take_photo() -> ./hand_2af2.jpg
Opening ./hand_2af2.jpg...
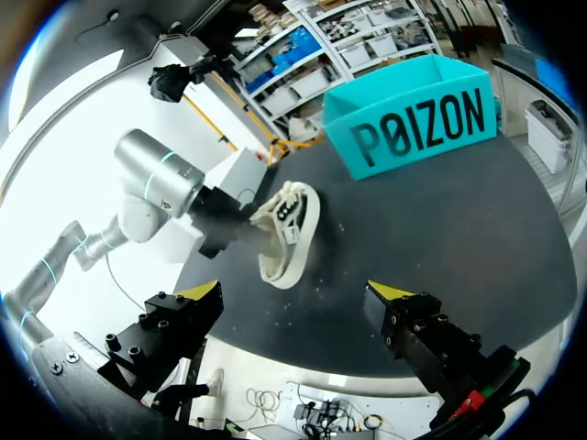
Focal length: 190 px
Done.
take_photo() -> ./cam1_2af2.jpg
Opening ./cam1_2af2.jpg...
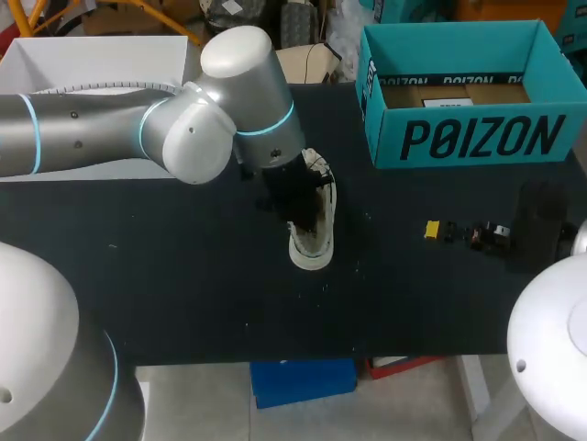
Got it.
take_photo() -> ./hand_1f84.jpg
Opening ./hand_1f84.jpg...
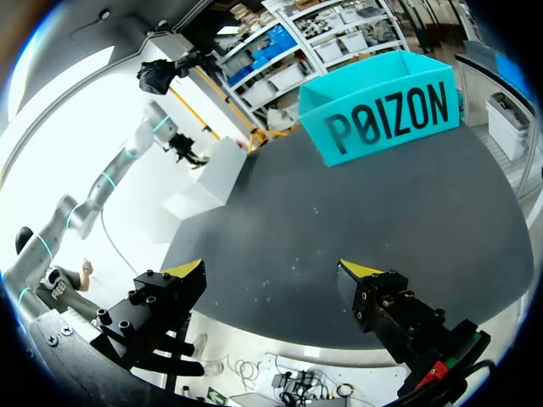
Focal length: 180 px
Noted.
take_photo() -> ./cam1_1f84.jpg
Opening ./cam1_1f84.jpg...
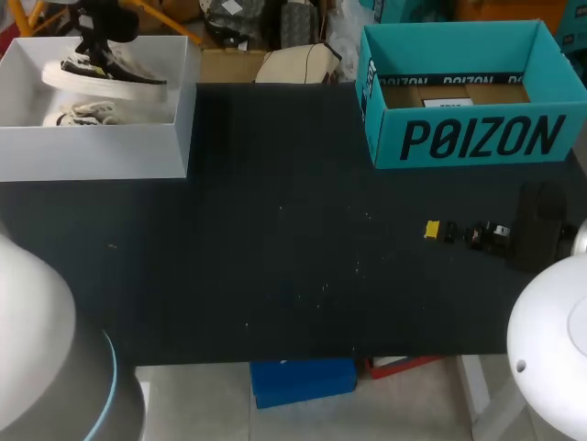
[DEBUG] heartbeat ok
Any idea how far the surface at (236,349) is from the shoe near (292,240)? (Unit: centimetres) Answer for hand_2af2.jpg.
Straight line: 134.4 cm.

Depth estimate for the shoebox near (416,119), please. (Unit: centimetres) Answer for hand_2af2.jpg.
Looks like 27.8 cm.

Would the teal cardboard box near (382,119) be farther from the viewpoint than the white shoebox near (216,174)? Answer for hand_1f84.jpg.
No

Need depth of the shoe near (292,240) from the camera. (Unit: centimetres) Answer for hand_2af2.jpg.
The shoe near (292,240) sits about 37.3 cm away.

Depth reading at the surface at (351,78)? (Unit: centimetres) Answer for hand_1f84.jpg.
Estimated at 44.7 cm.

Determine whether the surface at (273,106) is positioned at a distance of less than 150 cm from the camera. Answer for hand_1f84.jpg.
No

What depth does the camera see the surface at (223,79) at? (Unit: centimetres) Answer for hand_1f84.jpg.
I'd say 186.5 cm.

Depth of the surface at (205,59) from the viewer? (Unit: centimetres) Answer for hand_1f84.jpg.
Its depth is about 151.7 cm.

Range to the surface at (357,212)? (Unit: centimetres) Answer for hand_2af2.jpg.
Looks like 37.6 cm.

